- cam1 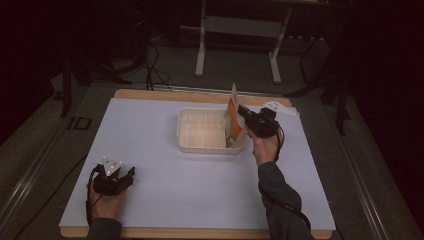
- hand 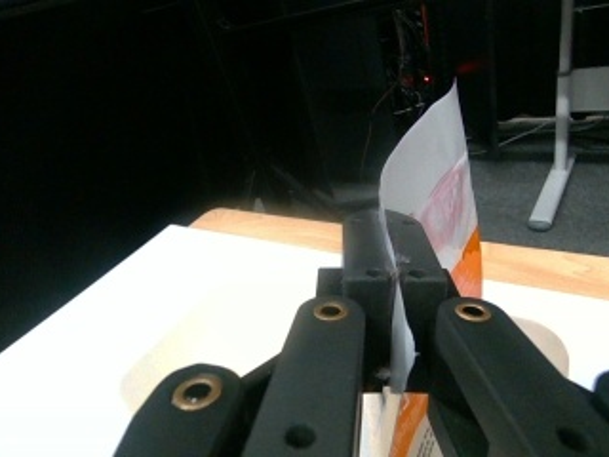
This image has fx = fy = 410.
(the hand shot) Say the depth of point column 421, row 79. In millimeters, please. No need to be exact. roughly 1857mm
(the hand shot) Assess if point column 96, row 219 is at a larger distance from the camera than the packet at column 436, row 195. yep
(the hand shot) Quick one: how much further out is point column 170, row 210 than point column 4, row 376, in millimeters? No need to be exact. roughly 943mm
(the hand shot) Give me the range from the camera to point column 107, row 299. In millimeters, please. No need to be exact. roughly 517mm
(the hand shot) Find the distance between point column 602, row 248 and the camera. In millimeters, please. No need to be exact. roughly 1146mm
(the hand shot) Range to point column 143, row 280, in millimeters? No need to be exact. roughly 529mm
